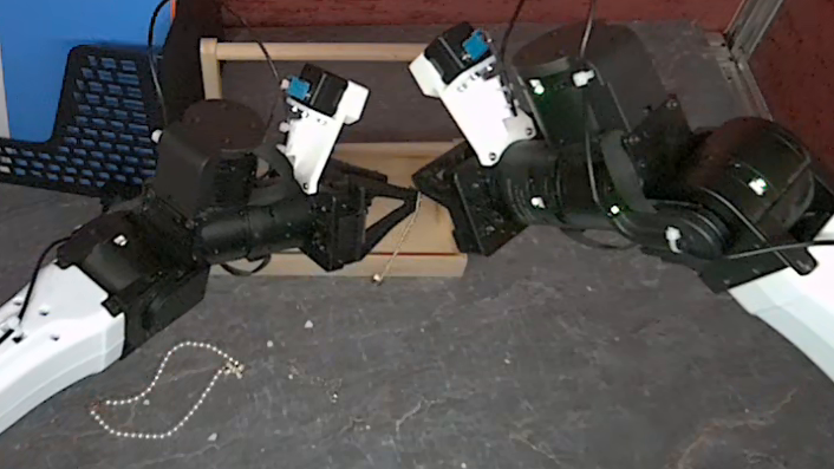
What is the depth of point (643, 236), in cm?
46.7
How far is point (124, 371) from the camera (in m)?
0.916
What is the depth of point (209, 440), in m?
0.872
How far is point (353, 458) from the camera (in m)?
0.861
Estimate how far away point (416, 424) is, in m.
0.882
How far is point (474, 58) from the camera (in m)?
0.564
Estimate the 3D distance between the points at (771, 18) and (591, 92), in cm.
90.9
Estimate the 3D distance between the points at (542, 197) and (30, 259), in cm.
67.4
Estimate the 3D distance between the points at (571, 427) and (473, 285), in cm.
18.0
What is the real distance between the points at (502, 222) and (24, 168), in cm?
66.2
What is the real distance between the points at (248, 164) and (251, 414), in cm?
41.7
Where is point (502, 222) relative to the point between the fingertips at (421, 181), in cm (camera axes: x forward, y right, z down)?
-9.1, 4.2, 2.1
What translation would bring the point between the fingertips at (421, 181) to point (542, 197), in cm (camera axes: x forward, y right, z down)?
-13.5, 5.6, 0.0
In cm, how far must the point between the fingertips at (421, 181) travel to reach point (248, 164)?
16.1
